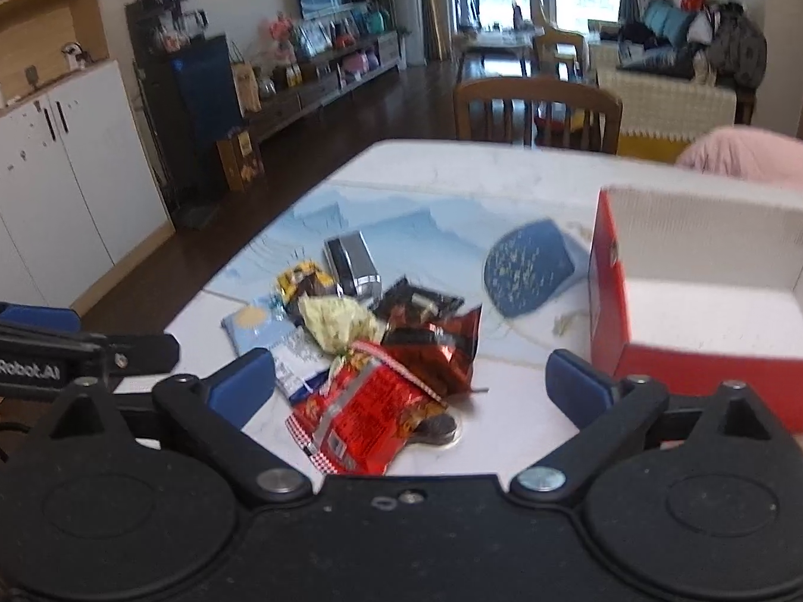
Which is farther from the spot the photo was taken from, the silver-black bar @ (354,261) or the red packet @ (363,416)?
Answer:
the silver-black bar
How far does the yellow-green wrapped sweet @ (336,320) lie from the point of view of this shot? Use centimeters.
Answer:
about 36.9 centimeters
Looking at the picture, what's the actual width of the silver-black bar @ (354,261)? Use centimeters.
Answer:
about 4.4 centimeters
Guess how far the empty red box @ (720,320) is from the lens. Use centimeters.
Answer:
about 37.9 centimeters
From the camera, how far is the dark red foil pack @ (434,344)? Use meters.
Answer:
about 0.338 meters
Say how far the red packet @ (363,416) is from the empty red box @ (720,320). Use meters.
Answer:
about 0.367 meters
